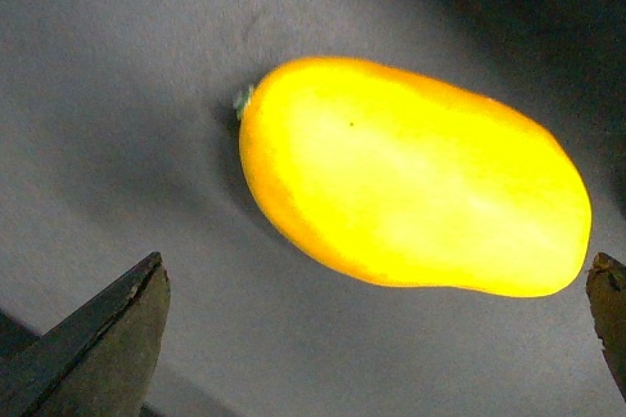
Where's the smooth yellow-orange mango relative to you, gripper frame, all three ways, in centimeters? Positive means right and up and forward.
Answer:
1.0, 0.3, 2.8
